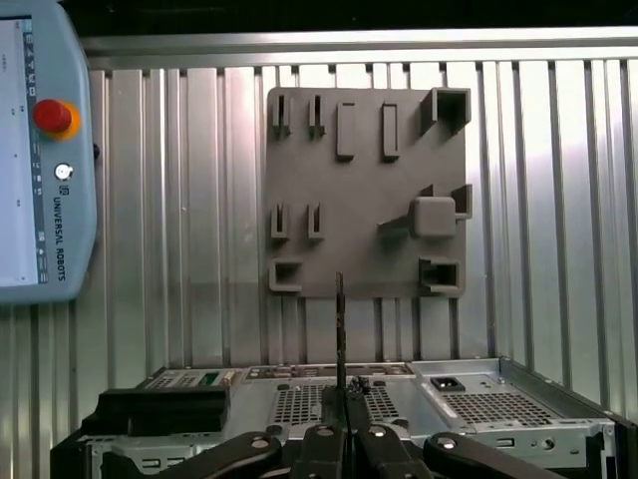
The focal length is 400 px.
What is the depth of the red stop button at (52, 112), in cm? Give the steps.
Physical size ≈ 2.9 cm
Edges: (52, 100), (52, 133)
Size in the image = 133 − 100 = 33 px
Depth = focal length × physical size / size in the image = 400 × 2.9 / 33 = 35.2 cm
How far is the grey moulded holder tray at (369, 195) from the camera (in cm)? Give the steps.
Physical size ≈ 21.4 cm
Edges: (368, 90), (368, 296)
Size in the image = 296 − 90 = 206 px
Depth = focal length × physical size / size in the image = 400 × 21.4 / 206 = 41.6 cm
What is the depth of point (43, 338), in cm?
40.5
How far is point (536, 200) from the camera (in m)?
0.420
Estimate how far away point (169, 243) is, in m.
0.410
